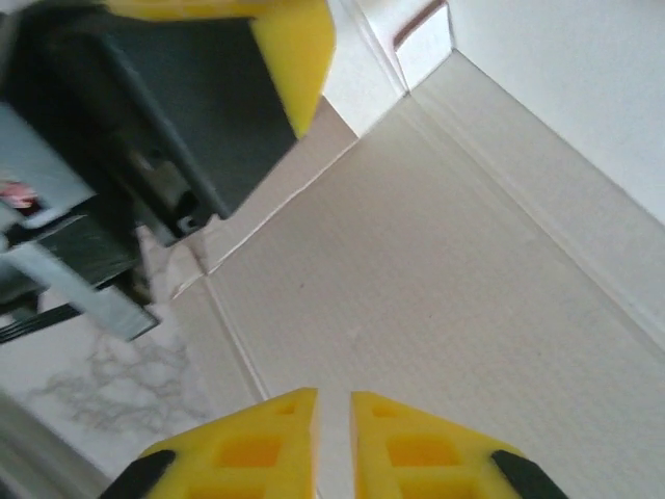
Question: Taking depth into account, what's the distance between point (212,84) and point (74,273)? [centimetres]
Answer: 5.5

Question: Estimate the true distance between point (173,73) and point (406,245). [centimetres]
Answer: 10.8

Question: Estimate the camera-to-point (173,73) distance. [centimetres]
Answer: 9.3

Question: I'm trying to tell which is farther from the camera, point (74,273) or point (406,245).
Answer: point (406,245)

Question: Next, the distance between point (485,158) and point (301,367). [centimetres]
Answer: 11.6

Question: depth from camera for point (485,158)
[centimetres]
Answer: 16.3

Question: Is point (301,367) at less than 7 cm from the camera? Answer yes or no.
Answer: No

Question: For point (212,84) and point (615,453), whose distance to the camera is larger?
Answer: point (615,453)

